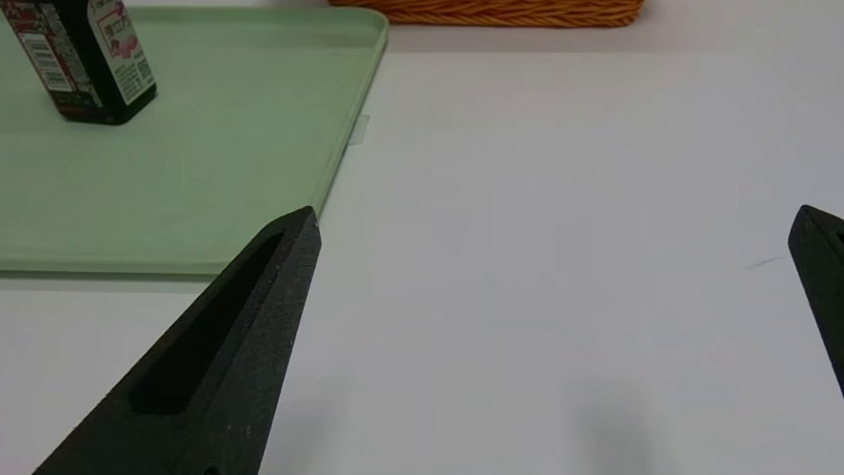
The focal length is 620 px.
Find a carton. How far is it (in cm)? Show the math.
Location: (76, 39)
Opposite edges: (28, 59), (130, 19)
Apparent size = √((130 − 28)² + (59 − 19)²) = 110 px
Actual size ≈ 5.5 cm
Distance from the camera = focal length × actual size / apparent size = 620 × 5.5 / 110 = 31.0 cm
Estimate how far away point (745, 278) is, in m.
0.262
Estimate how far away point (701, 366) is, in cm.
22.8
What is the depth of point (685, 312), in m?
0.248
